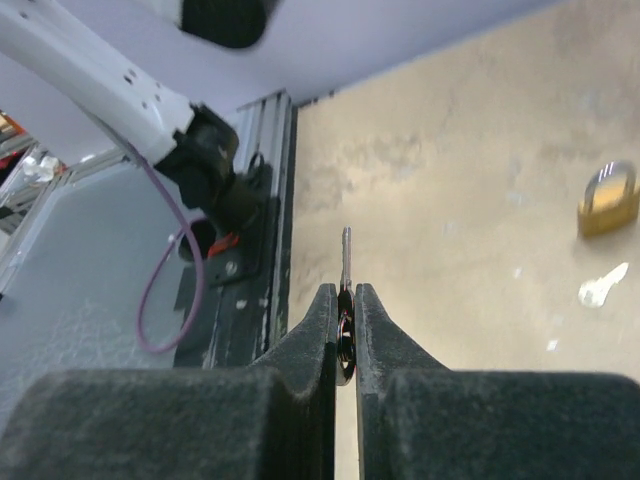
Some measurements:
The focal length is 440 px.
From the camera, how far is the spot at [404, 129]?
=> 22.0 inches.
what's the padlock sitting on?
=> the light wooden-looking tabletop
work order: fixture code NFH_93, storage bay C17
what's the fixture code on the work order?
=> NFH_93
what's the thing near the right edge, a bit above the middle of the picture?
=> a brass-coloured padlock
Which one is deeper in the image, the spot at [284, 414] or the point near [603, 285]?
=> The point near [603, 285].
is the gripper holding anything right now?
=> yes, it's holding a thin, shiny metal object between its fingertips.
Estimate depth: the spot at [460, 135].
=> 19.8 inches.
